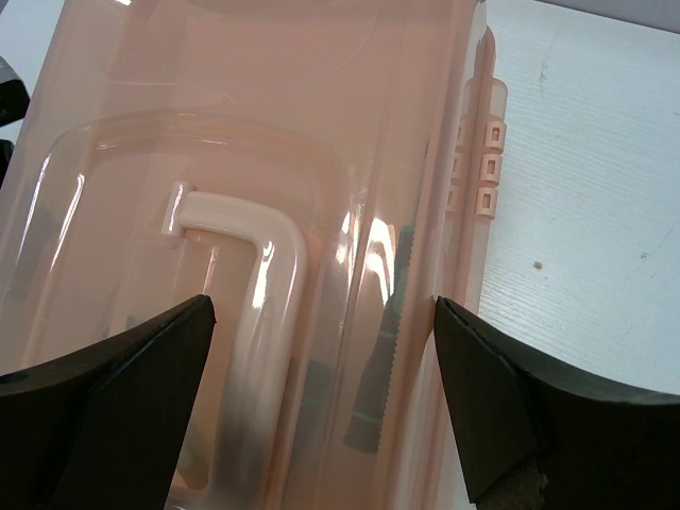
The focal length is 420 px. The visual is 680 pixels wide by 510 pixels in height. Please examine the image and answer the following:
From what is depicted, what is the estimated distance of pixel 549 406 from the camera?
6.8 centimetres

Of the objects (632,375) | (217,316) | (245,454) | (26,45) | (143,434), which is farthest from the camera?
(26,45)

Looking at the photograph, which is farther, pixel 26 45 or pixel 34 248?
pixel 26 45

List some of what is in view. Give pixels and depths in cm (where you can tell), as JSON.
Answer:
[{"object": "dark green screwdriver handle", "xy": [377, 387]}, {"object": "white lid handle", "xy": [268, 304], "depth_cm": 14.0}]

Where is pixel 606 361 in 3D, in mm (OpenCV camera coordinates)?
(190, 72, 294)

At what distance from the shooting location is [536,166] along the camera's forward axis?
0.33m

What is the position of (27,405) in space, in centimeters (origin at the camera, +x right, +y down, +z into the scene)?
(-4.7, 2.1, 6.1)

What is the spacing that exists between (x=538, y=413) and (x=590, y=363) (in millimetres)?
271

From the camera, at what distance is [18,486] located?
63mm

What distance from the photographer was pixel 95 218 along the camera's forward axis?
159 millimetres

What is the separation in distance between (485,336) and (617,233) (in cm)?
26.8

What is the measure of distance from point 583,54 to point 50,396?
1.362 ft

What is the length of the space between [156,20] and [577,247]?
0.31 meters

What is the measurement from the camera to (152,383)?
10.2 cm

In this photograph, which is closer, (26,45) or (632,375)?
(632,375)

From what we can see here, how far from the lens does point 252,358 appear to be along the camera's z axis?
0.14m

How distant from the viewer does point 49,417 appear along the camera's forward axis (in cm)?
6.6

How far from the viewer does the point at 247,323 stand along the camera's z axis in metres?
0.14
